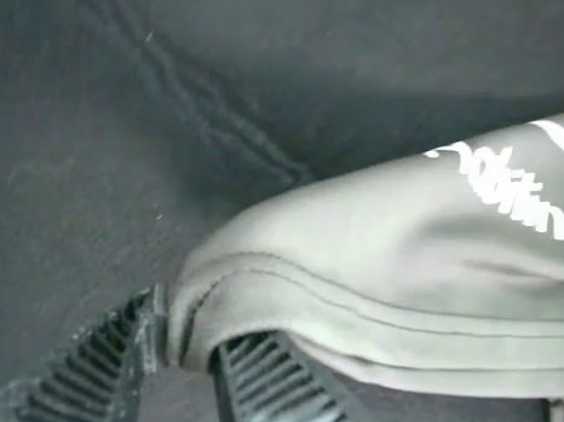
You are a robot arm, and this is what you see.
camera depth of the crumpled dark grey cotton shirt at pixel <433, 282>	6.5 inches
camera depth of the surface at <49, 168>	8.0 inches
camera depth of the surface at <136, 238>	7.8 inches
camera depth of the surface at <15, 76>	8.1 inches
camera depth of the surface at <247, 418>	3.4 inches
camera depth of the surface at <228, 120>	8.0 inches
